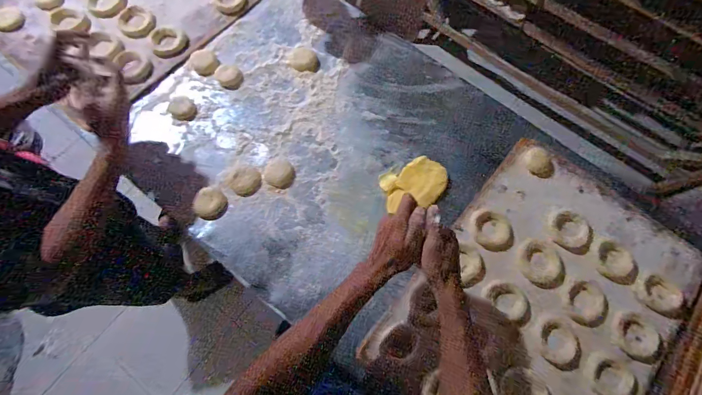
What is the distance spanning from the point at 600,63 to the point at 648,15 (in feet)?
0.778

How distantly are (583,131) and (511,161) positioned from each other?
3.965ft

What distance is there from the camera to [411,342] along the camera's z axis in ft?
1.894

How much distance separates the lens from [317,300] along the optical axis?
1.956ft

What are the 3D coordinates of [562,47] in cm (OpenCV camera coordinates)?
(89.9, -63.8, 143.0)

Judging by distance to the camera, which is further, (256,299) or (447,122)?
(447,122)

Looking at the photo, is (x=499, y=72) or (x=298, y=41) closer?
(x=298, y=41)

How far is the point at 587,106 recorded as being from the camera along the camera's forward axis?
1.531m

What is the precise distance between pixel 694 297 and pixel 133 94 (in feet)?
3.760

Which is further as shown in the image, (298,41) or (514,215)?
(298,41)

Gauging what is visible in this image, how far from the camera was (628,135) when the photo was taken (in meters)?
1.432

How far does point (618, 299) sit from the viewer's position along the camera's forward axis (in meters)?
0.600

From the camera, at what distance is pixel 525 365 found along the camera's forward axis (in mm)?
573

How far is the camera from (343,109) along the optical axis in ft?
2.384

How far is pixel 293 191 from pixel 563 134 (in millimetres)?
1494

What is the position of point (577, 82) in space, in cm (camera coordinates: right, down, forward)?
(99.6, -50.5, 147.7)

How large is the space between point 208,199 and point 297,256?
0.659 feet

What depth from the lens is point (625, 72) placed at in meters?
1.287

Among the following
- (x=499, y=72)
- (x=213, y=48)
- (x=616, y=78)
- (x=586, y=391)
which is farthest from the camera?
(x=499, y=72)

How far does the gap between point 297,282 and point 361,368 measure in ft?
0.594

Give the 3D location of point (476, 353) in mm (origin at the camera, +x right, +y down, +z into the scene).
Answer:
(213, 266, 571)

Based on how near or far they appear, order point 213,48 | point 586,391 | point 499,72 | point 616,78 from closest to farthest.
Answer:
point 586,391
point 213,48
point 616,78
point 499,72

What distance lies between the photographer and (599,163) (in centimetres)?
153.5
